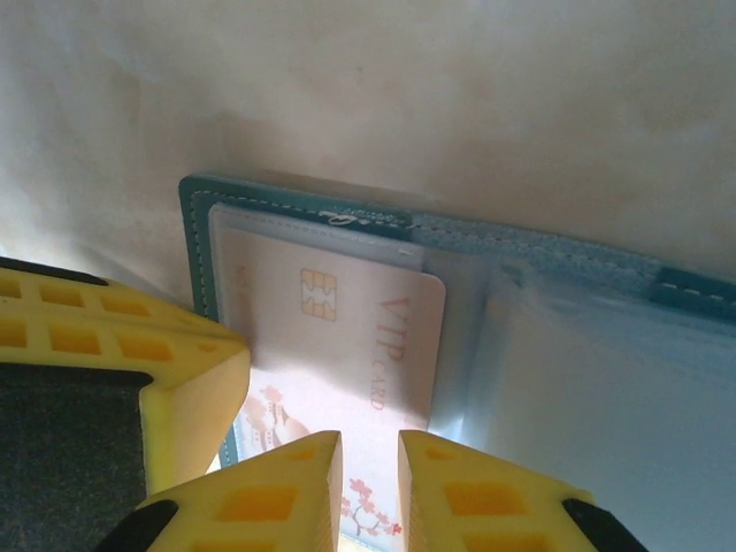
(1) how far apart the pale credit card at [345, 334] and the spot at pixel [667, 427]
Tell me briefly.
Solution: 6.3cm
(2) Determine the distance from the spot at pixel [416, 167] to the spot at pixel [498, 465]. Tell me briefly.
Solution: That's roughly 5.4cm.
(3) From the camera's point of view, is the spot at pixel [498, 465] or the pale credit card at [345, 334] farther away? Tell me briefly.
Solution: The pale credit card at [345, 334], by depth.
